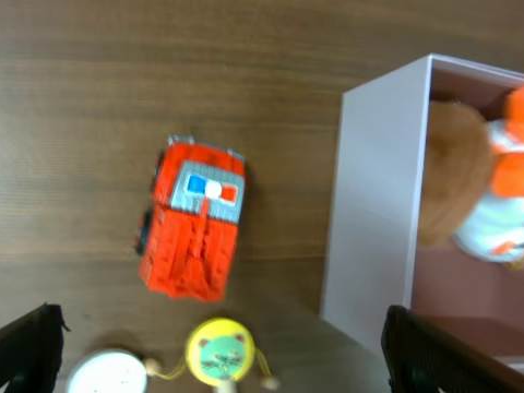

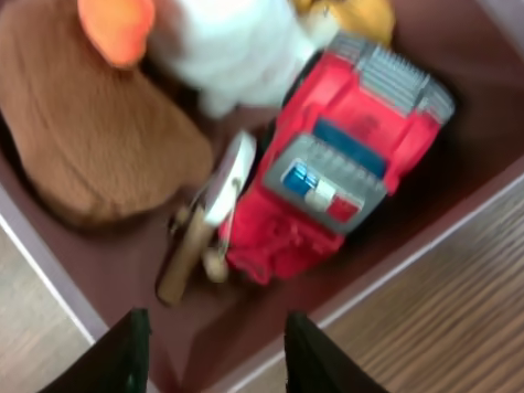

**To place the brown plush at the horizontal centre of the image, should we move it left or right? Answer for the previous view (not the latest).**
left

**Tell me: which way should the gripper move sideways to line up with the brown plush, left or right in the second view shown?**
left

